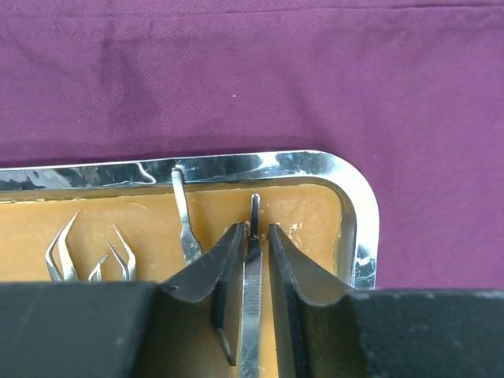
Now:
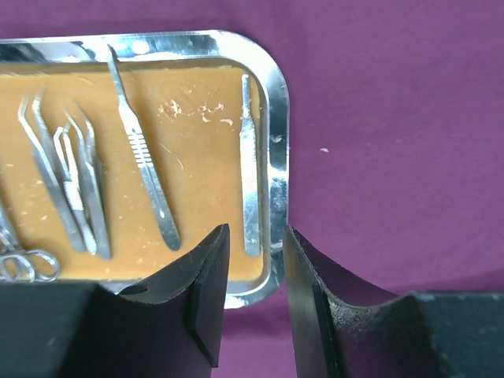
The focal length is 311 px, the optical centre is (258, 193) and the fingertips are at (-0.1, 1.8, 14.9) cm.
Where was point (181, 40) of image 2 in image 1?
[266, 160]
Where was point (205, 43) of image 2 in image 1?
[293, 163]
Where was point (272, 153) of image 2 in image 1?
[358, 277]
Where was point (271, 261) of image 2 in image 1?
out of view
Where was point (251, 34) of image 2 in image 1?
[340, 152]
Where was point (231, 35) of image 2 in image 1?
[324, 155]
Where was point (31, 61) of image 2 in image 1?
[71, 186]
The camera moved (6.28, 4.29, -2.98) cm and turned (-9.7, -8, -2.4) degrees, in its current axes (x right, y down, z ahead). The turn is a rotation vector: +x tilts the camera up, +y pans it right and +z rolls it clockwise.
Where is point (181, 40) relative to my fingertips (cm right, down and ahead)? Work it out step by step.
Match in image 1: (266, 160)
Lens distortion: small
Corrected for the turn = (266, 160) rotated by (9.7, 8, 2.4) degrees = (314, 106)
Shift in x = 314 − 181 = 133 px
Pixels from centre = 314 − 258 = 56 px
Depth = (focal length × move right − pixels from centre × move ahead) ÷ shift = (311 × 6.28 − 56 × (-2.98)) ÷ 133 = (1953.08 − (-166.88)) ÷ 133 = 2119.96 ÷ 133 = 15.9 cm
Right of the camera = (x − centre x) × depth ÷ focal length = (181 − 258) × 15.9 ÷ 311 = -3.9 cm
Down from the camera = (y − centre y) × depth ÷ focal length = (40 − 193) × 15.9 ÷ 311 = -7.8 cm
From the fingertips = (right, down, depth) − fingertips = (-3.9, -7.8, 15.9) − (-0.1, 1.8, 14.9) = (-3.8, -9.6, 1.0) cm
Between the fingers? no
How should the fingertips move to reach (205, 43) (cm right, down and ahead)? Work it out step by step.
Match in image 1: (293, 163)
Lens distortion: small
Corrected for the turn = (293, 163) rotated by (9.7, 8, 2.4) degrees = (342, 109)
Shift in x = 342 − 205 = 137 px
Pixels from centre = 342 − 258 = 84 px
Depth = (focal length × move right − pixels from centre × move ahead) ÷ shift = (311 × 6.28 − 84 × (-2.98)) ÷ 137 = (1953.08 − (-250.32)) ÷ 137 = 2203.4 ÷ 137 = 16.1 cm
Right of the camera = (x − centre x) × depth ÷ focal length = (205 − 258) × 16.1 ÷ 311 = -2.7 cm
Down from the camera = (y − centre y) × depth ÷ focal length = (43 − 193) × 16.1 ÷ 311 = -7.8 cm
From the fingertips = (right, down, depth) − fingertips = (-2.7, -7.8, 16.1) − (-0.1, 1.8, 14.9) = (-2.6, -9.6, 1.2) cm
Between the fingers? no
